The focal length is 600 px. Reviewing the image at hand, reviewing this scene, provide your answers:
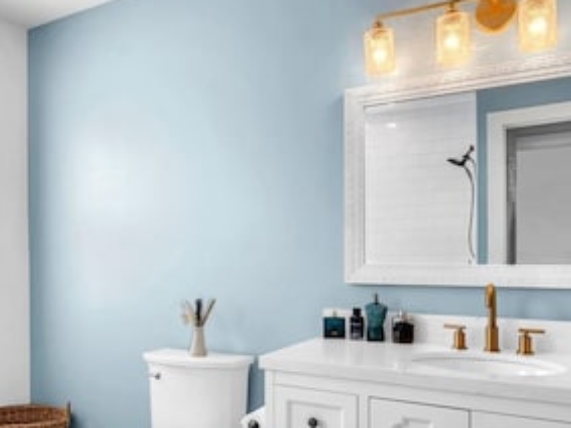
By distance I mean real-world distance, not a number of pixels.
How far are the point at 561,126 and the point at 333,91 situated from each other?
31.2 inches

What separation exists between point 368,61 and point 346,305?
35.7 inches

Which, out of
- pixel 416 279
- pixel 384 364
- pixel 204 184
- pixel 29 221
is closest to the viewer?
pixel 384 364

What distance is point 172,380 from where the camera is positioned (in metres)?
2.42

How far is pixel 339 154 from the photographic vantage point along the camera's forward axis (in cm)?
236

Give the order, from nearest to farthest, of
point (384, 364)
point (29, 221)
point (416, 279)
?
point (384, 364) → point (416, 279) → point (29, 221)

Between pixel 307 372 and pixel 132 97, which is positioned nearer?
pixel 307 372

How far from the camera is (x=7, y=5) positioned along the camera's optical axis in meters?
2.86

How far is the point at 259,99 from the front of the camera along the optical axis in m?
2.53

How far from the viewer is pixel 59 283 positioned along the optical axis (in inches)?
119

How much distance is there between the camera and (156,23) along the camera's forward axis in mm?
2787

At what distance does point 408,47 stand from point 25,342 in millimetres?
2400

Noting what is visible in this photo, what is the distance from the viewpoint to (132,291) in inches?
111

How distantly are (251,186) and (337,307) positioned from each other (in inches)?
24.4

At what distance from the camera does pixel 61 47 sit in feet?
10.0

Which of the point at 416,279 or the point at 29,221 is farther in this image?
the point at 29,221

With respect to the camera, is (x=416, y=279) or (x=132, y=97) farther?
(x=132, y=97)

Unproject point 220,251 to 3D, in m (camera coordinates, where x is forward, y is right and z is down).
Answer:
(2.60, -0.29, 0.16)

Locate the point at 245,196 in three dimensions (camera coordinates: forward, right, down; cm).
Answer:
(255, -18, -7)

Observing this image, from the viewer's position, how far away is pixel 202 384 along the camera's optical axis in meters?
2.37

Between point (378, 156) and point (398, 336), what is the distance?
2.16ft

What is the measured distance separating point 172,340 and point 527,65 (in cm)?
180

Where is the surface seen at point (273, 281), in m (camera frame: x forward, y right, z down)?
(2.48, -0.06, 0.28)
